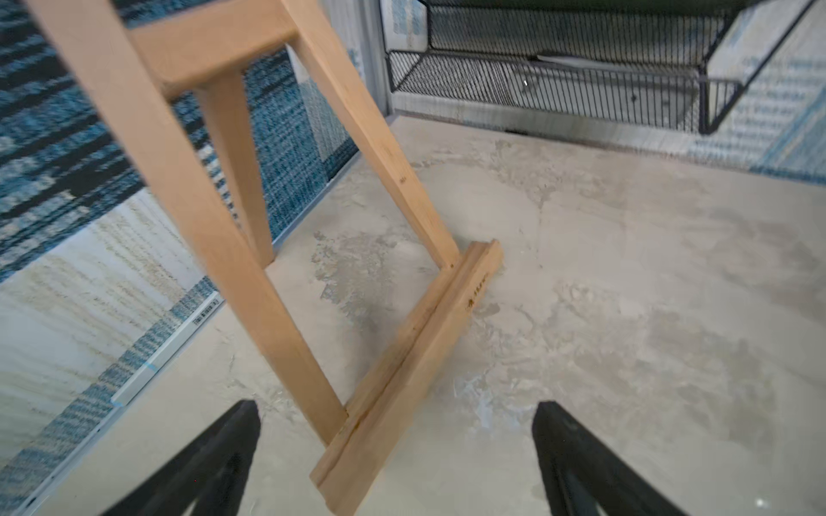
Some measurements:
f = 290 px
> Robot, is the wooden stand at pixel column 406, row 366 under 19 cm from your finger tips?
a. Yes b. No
a
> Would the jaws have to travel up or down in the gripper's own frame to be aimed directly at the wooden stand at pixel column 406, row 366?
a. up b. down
b
